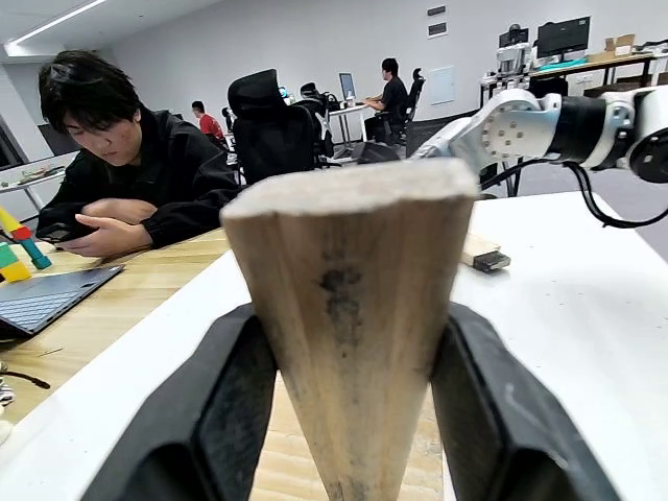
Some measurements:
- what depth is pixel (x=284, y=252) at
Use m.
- 0.06 m
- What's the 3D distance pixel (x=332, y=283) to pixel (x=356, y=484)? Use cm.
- 8 cm
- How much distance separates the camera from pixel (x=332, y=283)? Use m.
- 0.06 m
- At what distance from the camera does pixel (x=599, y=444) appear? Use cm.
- 21 cm
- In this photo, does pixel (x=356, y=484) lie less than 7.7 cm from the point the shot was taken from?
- no
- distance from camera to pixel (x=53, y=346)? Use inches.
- 16 in
